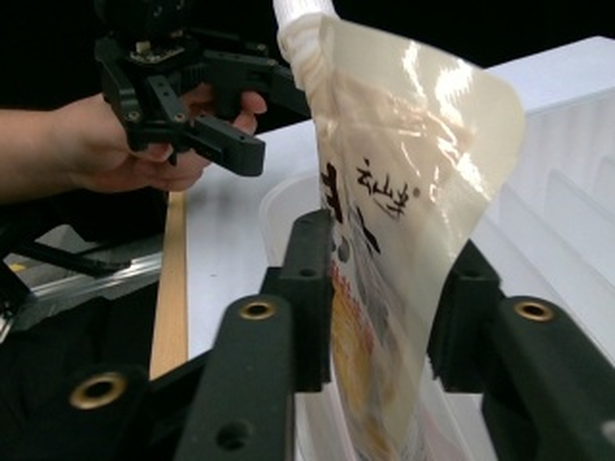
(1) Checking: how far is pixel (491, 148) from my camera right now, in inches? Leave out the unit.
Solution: 2.4
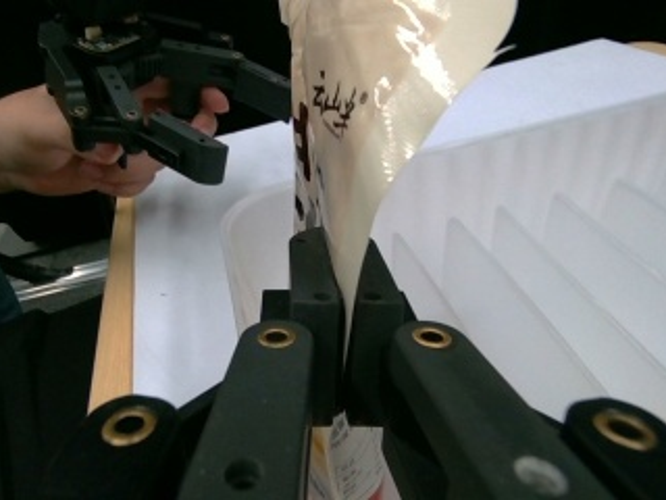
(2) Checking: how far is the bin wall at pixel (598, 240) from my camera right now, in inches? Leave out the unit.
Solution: 7.7
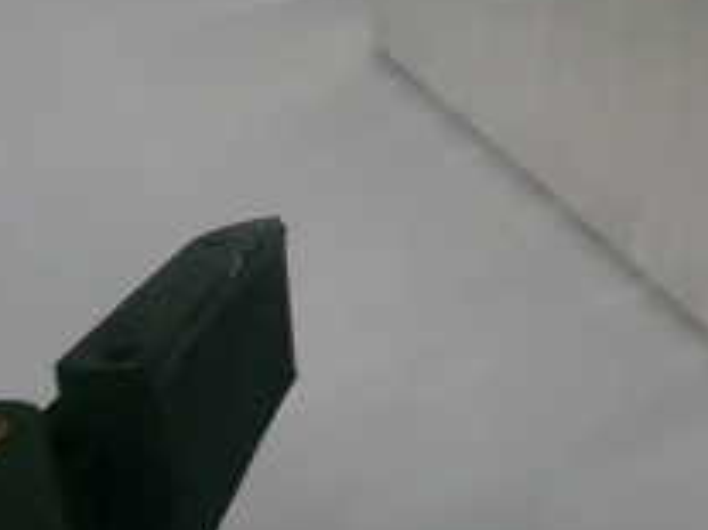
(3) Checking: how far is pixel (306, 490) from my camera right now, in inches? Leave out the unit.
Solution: 6.9
